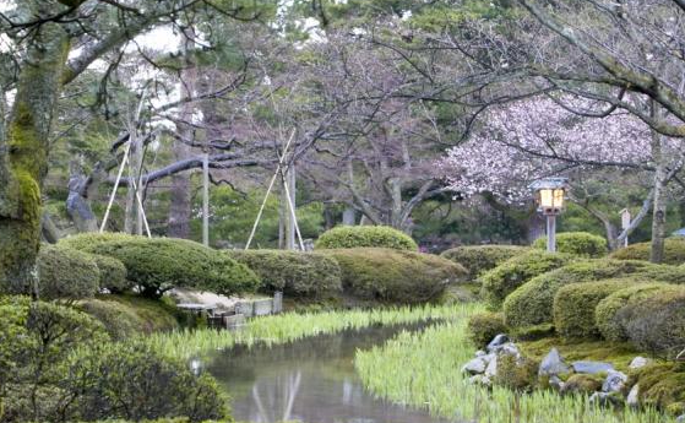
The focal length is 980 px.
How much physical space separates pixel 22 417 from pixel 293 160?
1248cm

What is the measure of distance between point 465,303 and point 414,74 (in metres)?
4.27

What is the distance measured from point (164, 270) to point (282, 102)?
19.7 feet

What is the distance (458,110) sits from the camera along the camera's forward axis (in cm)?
2093

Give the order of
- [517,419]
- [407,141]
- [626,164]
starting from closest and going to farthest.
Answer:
[517,419], [626,164], [407,141]

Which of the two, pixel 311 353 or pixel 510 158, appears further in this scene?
pixel 510 158

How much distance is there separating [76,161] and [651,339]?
45.5 feet

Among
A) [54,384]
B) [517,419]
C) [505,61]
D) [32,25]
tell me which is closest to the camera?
[32,25]

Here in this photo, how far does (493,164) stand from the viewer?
19941 mm

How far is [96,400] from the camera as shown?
4945mm

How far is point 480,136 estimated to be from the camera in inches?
829

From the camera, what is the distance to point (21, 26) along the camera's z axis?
9.76 feet

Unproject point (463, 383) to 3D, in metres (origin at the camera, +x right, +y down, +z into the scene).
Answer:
(1.06, 1.50, 8.65)

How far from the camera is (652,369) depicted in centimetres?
774

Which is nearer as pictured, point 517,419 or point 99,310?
point 517,419

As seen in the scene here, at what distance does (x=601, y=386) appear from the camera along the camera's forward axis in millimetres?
7914

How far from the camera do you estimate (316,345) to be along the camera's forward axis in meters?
11.9

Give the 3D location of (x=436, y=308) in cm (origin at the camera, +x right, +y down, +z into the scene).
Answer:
(159, 163, 1662)

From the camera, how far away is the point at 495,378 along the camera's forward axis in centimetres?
863

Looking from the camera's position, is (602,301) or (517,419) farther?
(602,301)

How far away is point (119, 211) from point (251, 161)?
3908 millimetres

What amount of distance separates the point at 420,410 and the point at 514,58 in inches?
126

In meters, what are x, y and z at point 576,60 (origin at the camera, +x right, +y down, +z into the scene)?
(2.45, -1.58, 10.40)
